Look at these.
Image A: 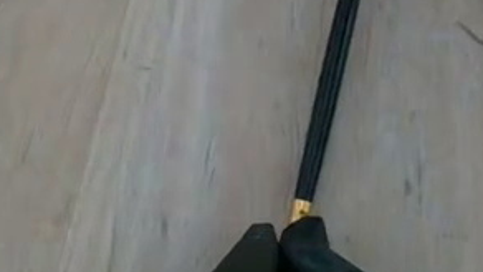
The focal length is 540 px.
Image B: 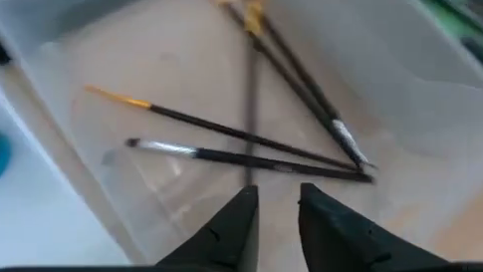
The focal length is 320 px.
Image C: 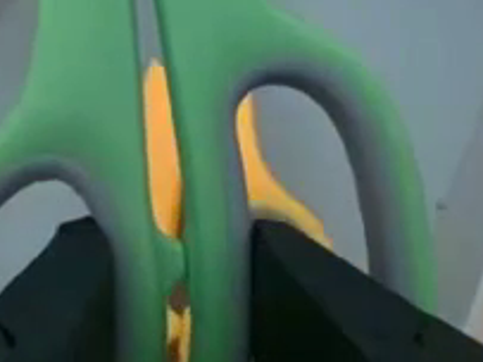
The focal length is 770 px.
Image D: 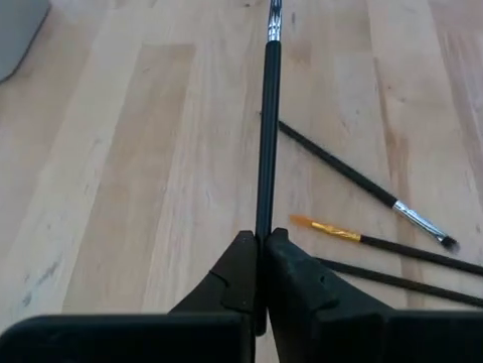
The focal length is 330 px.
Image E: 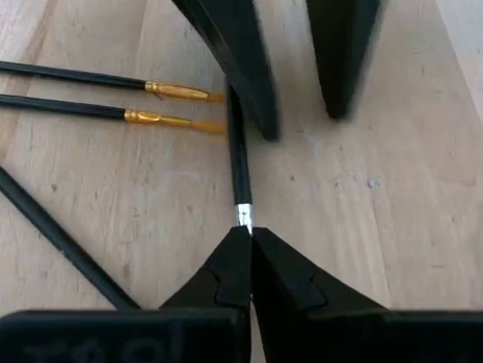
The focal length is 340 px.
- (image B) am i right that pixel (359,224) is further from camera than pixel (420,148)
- No
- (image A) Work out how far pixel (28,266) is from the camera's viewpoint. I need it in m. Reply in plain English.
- Pixel (28,266) appears at a camera distance of 0.091 m.
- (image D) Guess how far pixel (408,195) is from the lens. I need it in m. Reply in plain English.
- The distance between the lens and pixel (408,195) is 0.201 m.
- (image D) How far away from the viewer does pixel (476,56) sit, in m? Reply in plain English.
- In camera coordinates, pixel (476,56) has a depth of 0.244 m.
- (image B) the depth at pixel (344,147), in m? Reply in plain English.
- Pixel (344,147) appears at a camera distance of 0.194 m.
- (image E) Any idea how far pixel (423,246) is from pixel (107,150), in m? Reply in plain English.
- The Euclidean distance from pixel (423,246) to pixel (107,150) measures 0.091 m.
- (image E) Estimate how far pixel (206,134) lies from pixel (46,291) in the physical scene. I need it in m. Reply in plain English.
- As the crow flies, pixel (46,291) to pixel (206,134) is 0.060 m.
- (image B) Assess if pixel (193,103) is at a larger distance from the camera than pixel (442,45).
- Yes
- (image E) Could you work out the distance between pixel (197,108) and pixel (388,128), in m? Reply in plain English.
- Pixel (197,108) and pixel (388,128) are 0.057 m apart.
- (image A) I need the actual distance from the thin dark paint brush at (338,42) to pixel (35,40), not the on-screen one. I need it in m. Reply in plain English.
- The thin dark paint brush at (338,42) and pixel (35,40) are 0.059 m apart.
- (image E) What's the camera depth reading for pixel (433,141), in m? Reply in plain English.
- Pixel (433,141) lies at roughly 0.103 m from the camera.
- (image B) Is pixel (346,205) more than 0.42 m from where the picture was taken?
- No
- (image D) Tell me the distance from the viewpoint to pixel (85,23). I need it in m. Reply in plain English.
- The depth of pixel (85,23) is 0.301 m.
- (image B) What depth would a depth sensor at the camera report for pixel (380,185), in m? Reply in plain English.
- Looking through the camera, pixel (380,185) is about 0.193 m away.
